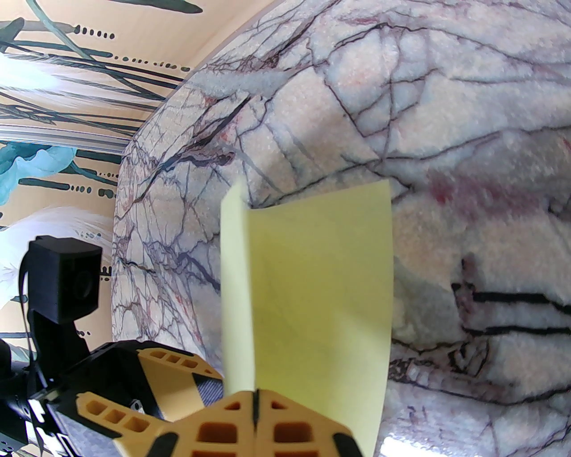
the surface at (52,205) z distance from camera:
59 centimeters
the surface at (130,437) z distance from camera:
9 centimeters
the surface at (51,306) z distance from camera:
12 centimeters
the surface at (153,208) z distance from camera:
36 centimeters
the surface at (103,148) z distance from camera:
65 centimeters
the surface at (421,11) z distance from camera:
9 centimeters
